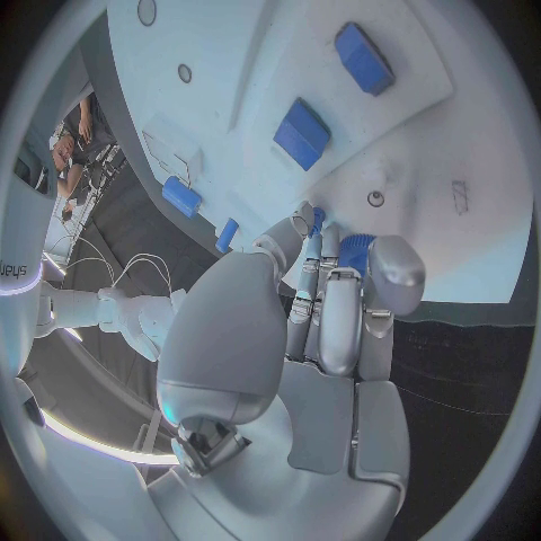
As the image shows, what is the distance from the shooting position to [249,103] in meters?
0.068

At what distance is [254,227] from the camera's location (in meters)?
0.196

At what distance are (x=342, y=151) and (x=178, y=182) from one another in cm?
23.5

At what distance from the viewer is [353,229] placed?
111 millimetres

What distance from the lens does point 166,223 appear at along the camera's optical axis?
1.141 meters

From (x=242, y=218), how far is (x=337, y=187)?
0.432 ft

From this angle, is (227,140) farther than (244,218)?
No

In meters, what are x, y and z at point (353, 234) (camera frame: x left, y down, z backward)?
(-0.067, -0.024, -0.115)

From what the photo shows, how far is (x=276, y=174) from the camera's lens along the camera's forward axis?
0.351 feet

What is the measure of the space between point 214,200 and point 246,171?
101 millimetres

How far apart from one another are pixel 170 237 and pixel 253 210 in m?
1.313

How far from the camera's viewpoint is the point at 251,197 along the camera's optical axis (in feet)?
0.491

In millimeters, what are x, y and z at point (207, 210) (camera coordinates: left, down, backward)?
(115, -87, -249)

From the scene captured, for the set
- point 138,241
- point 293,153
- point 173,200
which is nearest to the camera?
point 293,153

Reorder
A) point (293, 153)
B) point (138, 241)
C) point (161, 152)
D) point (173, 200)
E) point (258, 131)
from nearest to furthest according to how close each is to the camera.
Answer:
point (293, 153) → point (258, 131) → point (161, 152) → point (173, 200) → point (138, 241)

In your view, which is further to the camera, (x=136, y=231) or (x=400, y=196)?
(x=136, y=231)

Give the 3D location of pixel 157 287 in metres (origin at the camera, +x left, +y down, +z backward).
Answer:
(0.945, 0.108, -1.039)

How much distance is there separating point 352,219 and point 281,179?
5.9cm

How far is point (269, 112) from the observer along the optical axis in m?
0.068

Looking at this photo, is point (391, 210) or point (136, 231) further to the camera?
point (136, 231)

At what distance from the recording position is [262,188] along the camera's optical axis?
13.0 centimetres

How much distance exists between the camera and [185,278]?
112.4 centimetres

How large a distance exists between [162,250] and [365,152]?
142.4cm
